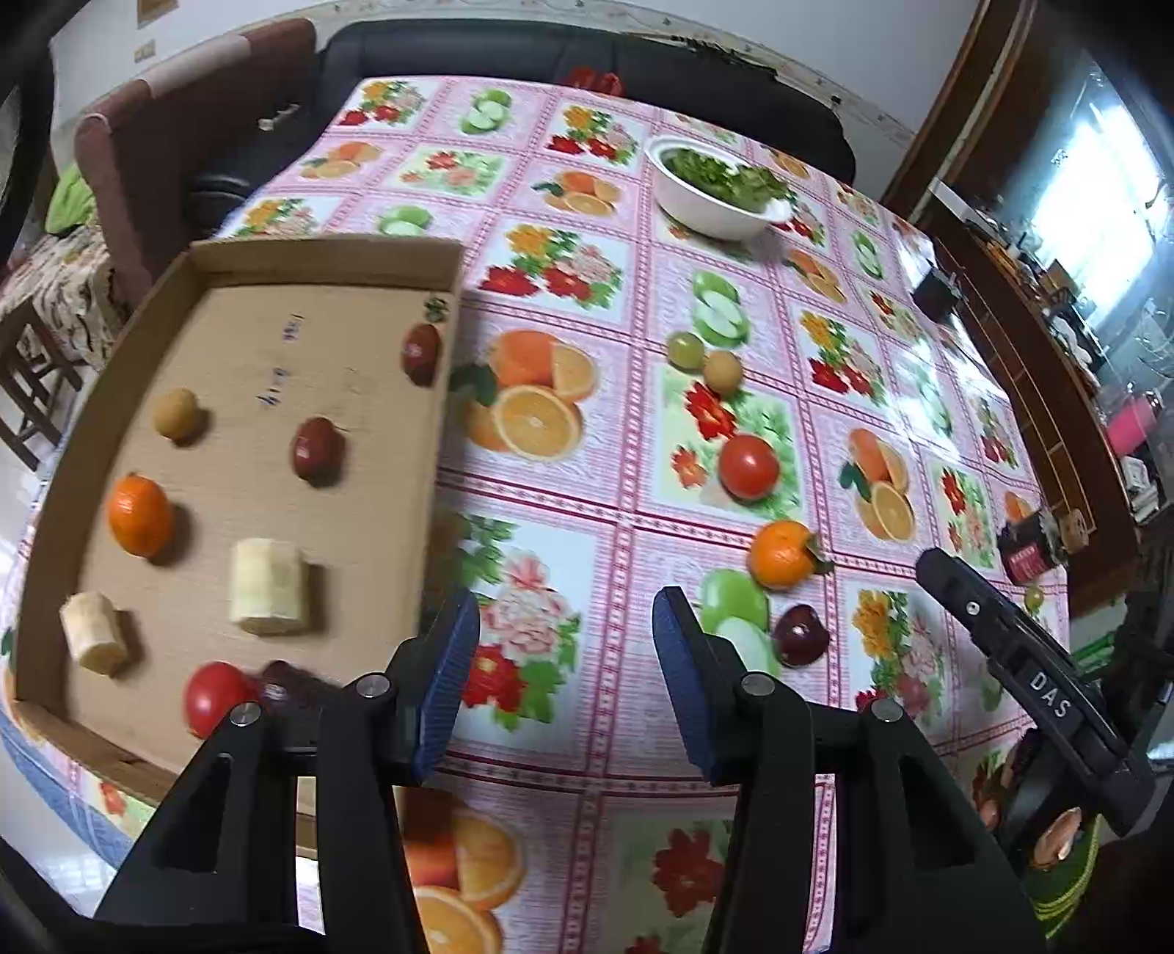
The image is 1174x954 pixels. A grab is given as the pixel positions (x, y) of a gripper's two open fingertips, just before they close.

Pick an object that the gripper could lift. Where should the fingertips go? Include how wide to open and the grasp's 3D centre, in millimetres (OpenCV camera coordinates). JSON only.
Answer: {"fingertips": [[737, 625], [841, 654]], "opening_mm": 68, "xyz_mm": [110, 77, 189]}

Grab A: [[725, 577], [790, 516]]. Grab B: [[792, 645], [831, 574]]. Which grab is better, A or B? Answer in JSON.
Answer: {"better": "A", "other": "slips"}

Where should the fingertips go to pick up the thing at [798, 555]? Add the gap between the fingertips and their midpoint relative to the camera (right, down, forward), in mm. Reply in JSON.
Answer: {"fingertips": [[723, 530], [831, 597]], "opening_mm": 73, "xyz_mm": [106, 42, 202]}

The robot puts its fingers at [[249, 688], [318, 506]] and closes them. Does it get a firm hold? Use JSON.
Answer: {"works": false, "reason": "blocked"}

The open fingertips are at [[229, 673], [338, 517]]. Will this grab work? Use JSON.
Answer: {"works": false, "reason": "blocked"}

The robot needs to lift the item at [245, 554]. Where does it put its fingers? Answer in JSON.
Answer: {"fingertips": [[227, 594], [338, 594]]}

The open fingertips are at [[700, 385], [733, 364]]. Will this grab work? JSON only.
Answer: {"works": true}

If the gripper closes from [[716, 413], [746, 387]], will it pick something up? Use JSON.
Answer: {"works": false, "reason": "slips"}

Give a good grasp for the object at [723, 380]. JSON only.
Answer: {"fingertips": [[644, 333], [759, 392]]}

